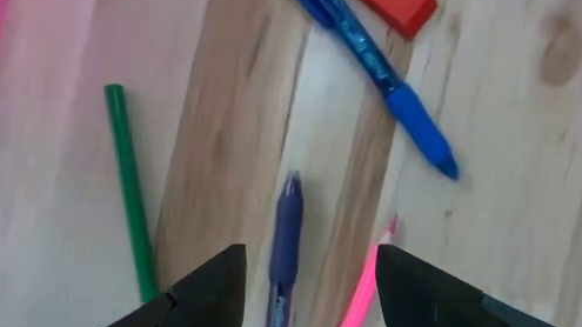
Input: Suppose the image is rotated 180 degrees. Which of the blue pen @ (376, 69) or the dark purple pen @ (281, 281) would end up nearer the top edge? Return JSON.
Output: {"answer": "the dark purple pen"}
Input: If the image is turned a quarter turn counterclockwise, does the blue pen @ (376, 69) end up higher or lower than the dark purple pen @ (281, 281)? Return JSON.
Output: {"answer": "higher"}
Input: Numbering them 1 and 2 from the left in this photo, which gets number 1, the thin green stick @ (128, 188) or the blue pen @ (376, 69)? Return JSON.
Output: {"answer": "the thin green stick"}
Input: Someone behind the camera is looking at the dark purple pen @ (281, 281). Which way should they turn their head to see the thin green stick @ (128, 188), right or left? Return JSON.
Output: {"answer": "left"}
